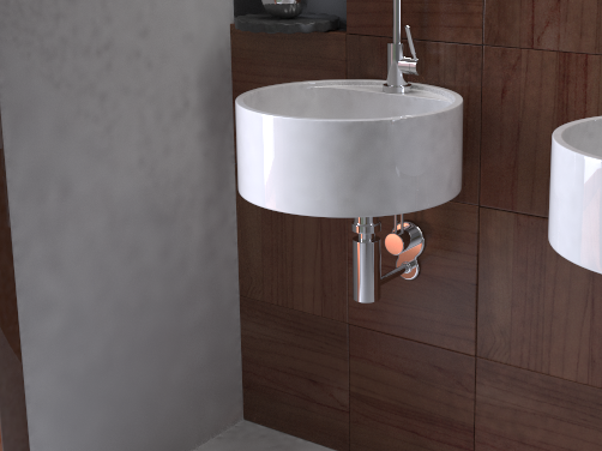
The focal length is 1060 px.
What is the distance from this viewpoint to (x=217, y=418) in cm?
255

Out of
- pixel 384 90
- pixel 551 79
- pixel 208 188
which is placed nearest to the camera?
pixel 551 79

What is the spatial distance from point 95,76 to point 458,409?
99 centimetres

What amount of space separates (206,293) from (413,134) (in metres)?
0.83

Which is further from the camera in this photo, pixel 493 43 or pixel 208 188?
pixel 208 188

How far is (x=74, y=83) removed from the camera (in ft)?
6.67

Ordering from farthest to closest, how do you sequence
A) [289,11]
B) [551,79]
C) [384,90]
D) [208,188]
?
[208,188], [289,11], [384,90], [551,79]

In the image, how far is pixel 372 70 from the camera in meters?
2.14

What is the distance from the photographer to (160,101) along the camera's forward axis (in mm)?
2217

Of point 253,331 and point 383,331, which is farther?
point 253,331

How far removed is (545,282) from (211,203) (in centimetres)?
78

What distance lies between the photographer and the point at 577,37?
185cm

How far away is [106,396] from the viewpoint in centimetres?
224

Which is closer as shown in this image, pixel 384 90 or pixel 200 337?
pixel 384 90

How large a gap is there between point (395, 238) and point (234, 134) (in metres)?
0.49

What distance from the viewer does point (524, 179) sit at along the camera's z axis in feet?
6.52

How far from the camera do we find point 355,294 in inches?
81.7

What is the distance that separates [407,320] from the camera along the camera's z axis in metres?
2.24

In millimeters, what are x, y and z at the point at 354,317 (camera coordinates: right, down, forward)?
(117, 199, 2329)

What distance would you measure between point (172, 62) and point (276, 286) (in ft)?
1.86

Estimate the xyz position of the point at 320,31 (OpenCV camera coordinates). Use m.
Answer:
(0.04, -0.40, 2.17)

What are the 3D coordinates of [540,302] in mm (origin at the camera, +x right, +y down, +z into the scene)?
(462, 150, 2035)

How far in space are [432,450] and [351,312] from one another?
339 millimetres
